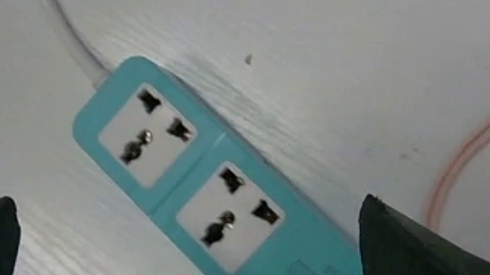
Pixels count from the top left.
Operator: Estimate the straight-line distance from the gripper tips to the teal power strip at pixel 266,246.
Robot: 8.8 cm.
